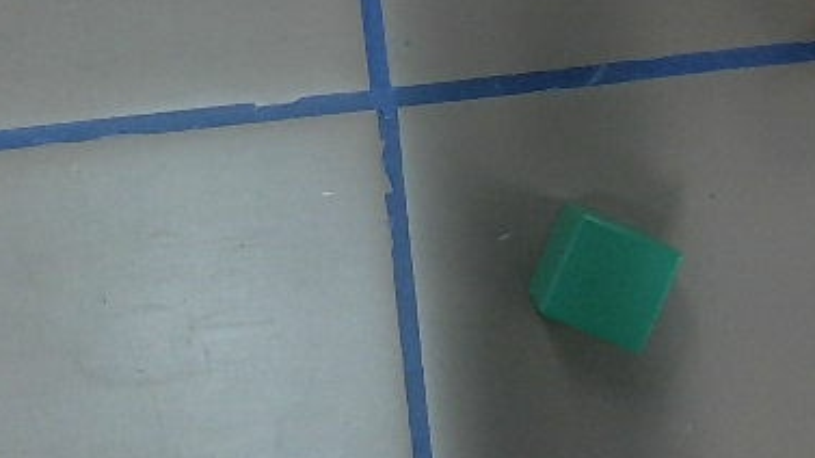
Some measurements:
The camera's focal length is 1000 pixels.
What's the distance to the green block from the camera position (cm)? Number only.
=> 44.2
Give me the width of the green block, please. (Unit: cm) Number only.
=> 5.6
